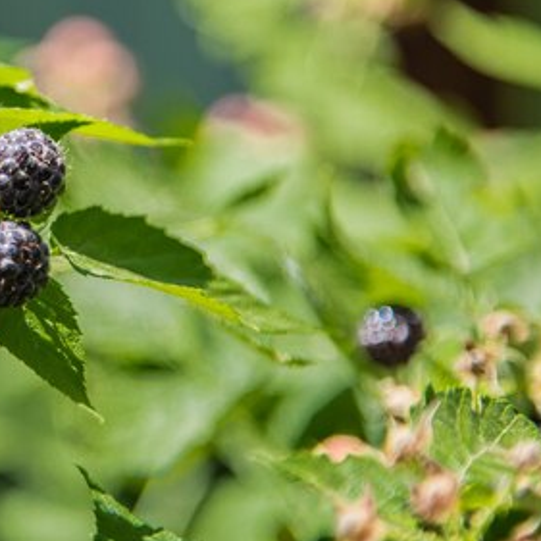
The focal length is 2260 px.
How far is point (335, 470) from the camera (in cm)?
32.5
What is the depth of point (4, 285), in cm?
31.5
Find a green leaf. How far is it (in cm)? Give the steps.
Location: (168, 274)
Endpoints: (58, 218), (301, 349)
Span in the image = sqrt((301 - 58)**2 + (349 - 218)**2) = 276 px
Actual span ~ 4.1 cm
Depth = focal length * actual span / span in the image = 2260 * 4.1 / 276 = 33.6 cm
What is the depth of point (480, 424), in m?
0.32
